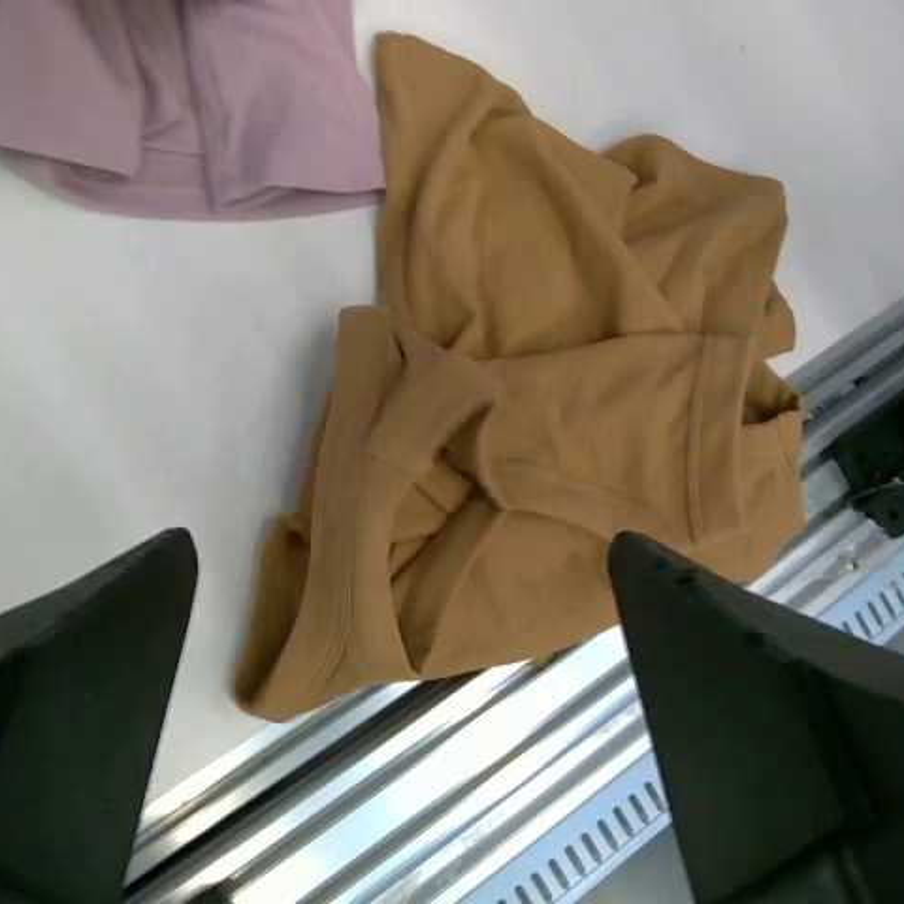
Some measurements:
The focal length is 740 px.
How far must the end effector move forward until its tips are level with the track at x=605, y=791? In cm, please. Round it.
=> 4 centimeters forward.
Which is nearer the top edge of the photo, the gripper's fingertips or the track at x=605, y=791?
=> The gripper's fingertips.
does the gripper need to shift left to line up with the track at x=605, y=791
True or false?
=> false
